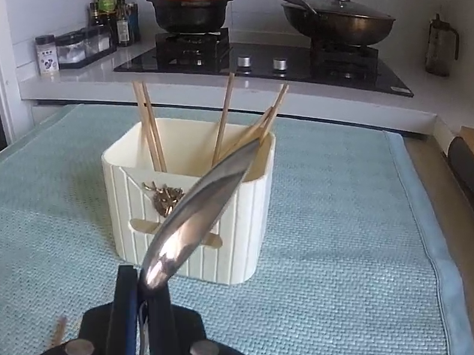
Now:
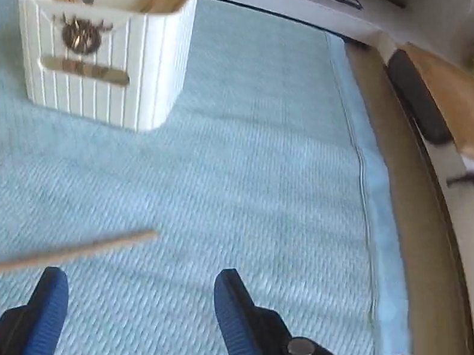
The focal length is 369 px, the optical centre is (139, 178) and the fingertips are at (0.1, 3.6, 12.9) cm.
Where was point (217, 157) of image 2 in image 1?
[307, 300]
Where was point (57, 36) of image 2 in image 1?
[147, 202]
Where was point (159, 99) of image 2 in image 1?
[250, 253]
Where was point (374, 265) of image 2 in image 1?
out of view
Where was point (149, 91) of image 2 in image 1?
[242, 249]
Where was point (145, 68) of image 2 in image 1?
[238, 230]
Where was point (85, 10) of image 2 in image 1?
[175, 179]
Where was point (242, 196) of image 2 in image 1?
[334, 337]
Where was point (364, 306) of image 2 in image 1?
out of view
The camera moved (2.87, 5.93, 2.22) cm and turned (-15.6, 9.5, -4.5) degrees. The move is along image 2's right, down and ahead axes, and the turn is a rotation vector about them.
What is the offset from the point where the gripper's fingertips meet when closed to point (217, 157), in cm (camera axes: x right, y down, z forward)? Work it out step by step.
Match in image 1: (307, 300)
Lens distortion: too large to triangulate
Estimated depth ≈ 35.8 cm
Right of the camera = (x - centre x) * depth / focal length = (217 - 139) * 35.8 / 369 = 7.6 cm
Down from the camera = (y - centre y) * depth / focal length = (157 - 178) * 35.8 / 369 = -2.0 cm
Offset = (right, down, depth) - fingertips = (7.6, -2.0, 35.8) - (0.1, 3.6, 12.9) = (7.5, -5.6, 22.9) cm
Is that point where the fingertips would close? no
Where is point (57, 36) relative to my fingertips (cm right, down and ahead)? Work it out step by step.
Match in image 1: (147, 202)
Lens distortion: too large to triangulate
Estimated depth ≈ 32.3 cm
Right of the camera ≈ -7.7 cm
Down from the camera ≈ -13.4 cm
Offset = (right, down, depth) - fingertips = (-7.7, -13.4, 32.3) - (0.1, 3.6, 12.9) = (-7.8, -17.0, 19.4) cm
Is that point where the fingertips would close? no
